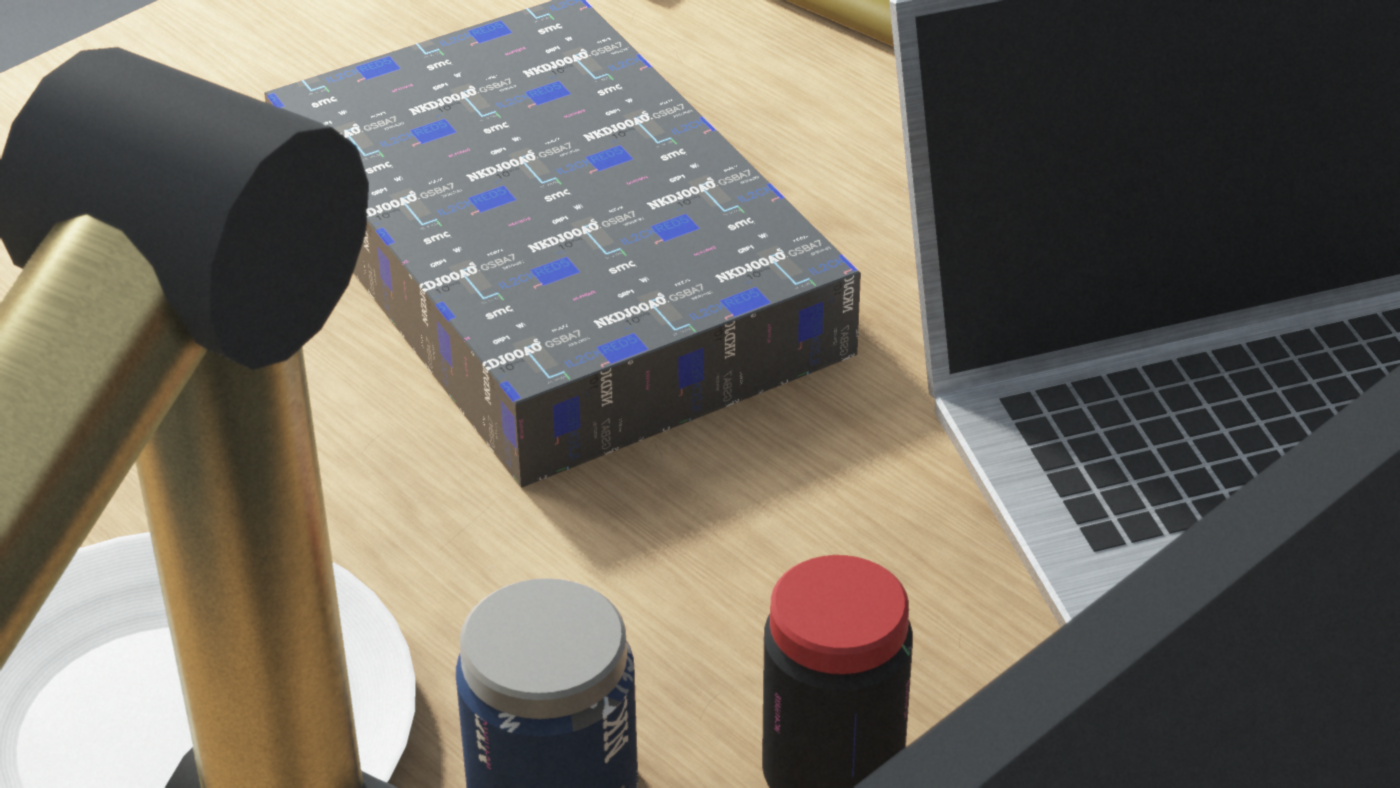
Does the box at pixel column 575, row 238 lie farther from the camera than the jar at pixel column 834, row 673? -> Yes
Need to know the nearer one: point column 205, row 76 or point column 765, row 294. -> point column 765, row 294
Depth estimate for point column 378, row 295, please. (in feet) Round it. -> 4
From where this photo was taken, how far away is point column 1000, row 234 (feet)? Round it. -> 4
